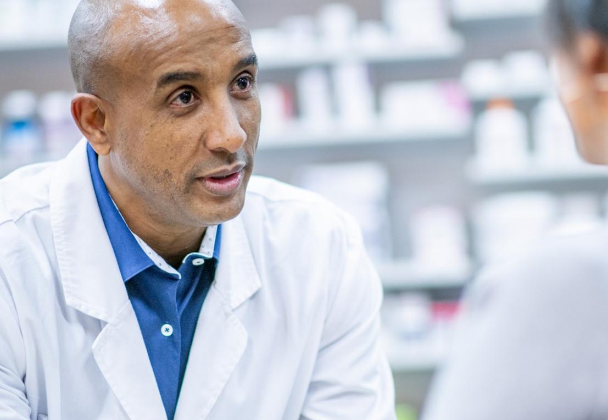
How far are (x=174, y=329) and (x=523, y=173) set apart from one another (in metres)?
2.03

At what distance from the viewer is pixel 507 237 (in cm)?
324

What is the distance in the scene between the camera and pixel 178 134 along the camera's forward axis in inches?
55.9

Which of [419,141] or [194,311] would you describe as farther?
[419,141]

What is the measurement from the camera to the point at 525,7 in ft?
10.7

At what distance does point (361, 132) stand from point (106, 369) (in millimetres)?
2101

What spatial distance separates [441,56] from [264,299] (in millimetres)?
2118

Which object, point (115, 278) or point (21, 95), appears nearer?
point (115, 278)

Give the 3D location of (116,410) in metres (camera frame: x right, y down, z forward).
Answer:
(-0.25, 0.27, 1.36)

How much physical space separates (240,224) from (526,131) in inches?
81.7

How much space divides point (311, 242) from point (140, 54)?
1.28 ft

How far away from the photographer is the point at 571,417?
0.57 metres

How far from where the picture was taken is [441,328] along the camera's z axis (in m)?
3.32

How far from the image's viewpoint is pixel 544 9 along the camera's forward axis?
0.72 m

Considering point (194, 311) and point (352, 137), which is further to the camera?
point (352, 137)

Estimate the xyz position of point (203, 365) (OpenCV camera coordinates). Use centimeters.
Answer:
(-14, 22, 140)

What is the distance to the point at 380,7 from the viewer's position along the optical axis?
3621mm

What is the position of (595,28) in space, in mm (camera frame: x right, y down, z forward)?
(197, -123, 650)

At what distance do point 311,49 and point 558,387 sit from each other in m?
2.88

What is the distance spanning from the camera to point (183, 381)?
4.54ft

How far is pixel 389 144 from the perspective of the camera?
3509 millimetres
